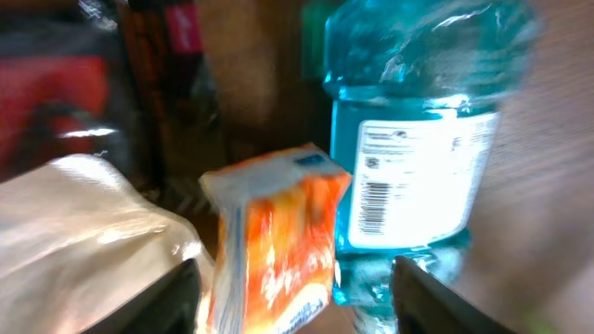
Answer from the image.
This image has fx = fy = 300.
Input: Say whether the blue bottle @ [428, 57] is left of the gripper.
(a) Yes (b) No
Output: b
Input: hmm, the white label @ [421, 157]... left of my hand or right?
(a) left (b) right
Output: b
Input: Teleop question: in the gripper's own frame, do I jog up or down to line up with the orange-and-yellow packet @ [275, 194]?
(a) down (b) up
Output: b
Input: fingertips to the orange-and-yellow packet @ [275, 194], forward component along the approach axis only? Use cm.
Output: 1.1cm
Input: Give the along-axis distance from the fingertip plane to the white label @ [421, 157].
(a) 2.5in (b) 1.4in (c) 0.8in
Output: b
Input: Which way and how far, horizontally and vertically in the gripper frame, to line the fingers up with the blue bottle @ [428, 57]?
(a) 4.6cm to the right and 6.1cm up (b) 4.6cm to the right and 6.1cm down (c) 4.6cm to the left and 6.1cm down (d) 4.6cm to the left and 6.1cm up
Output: a
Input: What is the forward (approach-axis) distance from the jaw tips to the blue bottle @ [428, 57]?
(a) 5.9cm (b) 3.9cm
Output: b
